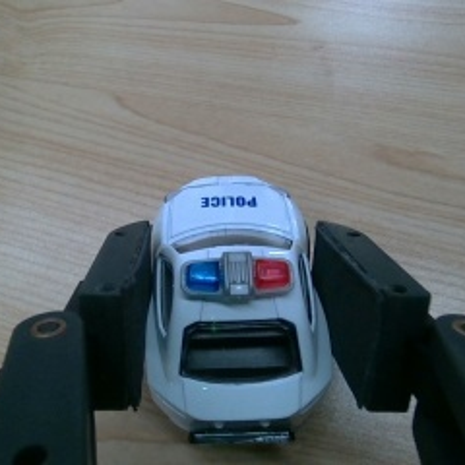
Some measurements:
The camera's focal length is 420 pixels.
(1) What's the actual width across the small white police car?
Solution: 4 centimeters
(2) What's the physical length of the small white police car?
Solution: 5 centimeters
